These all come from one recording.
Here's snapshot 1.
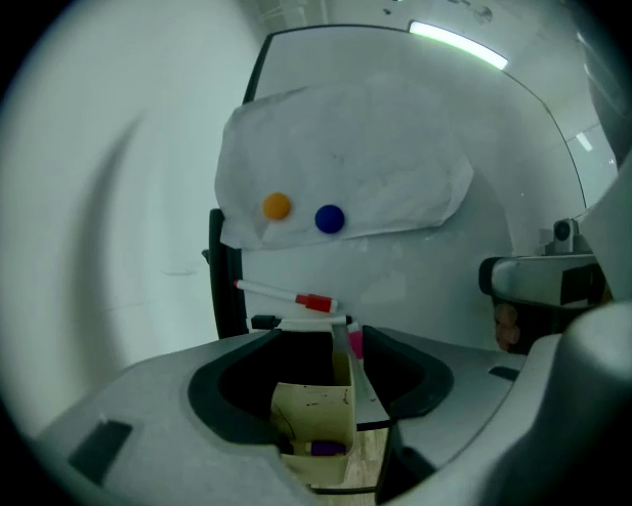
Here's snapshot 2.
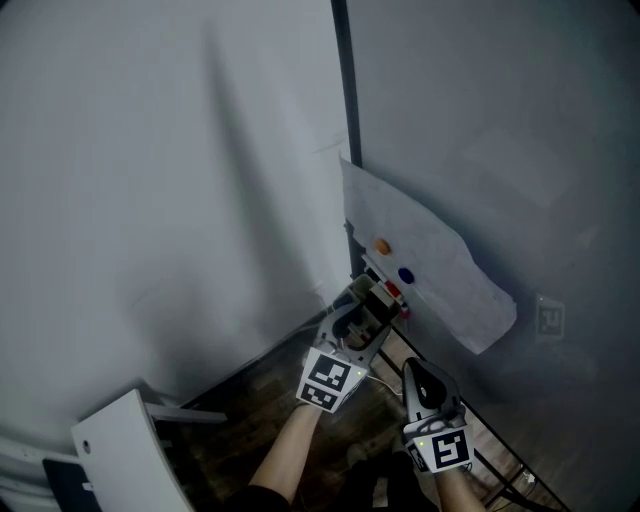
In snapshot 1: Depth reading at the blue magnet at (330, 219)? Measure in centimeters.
15.0 cm
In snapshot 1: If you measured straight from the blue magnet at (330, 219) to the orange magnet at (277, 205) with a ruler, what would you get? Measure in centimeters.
5.9 cm
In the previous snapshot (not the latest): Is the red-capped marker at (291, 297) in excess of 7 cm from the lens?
yes
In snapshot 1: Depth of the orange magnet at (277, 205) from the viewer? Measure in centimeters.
15.8 cm
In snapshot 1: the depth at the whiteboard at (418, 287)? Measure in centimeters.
14.8 cm
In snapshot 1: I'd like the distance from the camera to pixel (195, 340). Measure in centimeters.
34.2 cm
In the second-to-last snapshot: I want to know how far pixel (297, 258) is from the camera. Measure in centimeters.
16.3 cm
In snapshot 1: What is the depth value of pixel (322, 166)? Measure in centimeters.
15.4 cm
